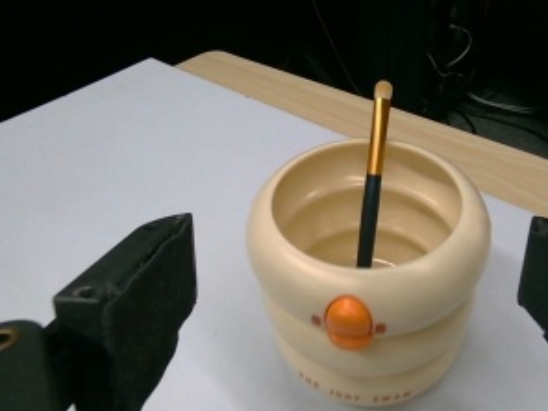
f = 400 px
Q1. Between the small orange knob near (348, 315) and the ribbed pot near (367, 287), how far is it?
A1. 1 cm.

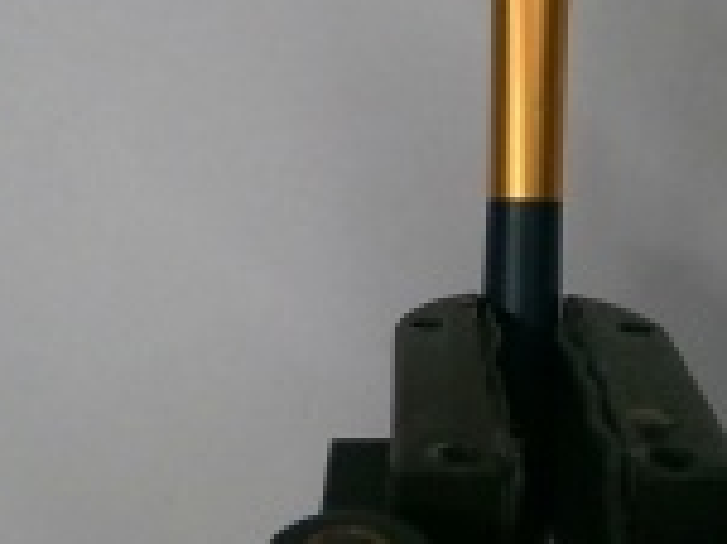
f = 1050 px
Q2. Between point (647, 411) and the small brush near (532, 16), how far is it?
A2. 3 cm.

